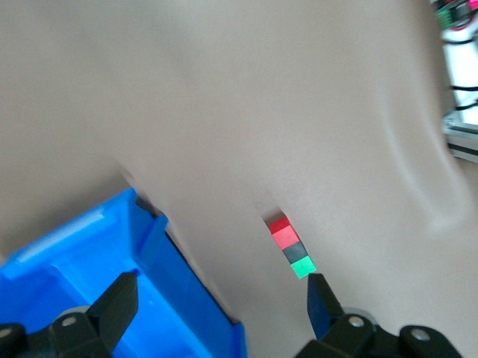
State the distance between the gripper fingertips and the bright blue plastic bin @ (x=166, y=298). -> 21.0 centimetres.
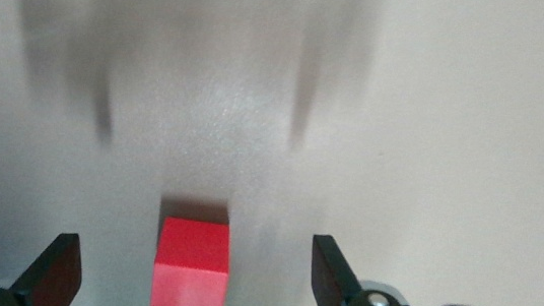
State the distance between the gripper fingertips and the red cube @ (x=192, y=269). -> 0.5 centimetres.
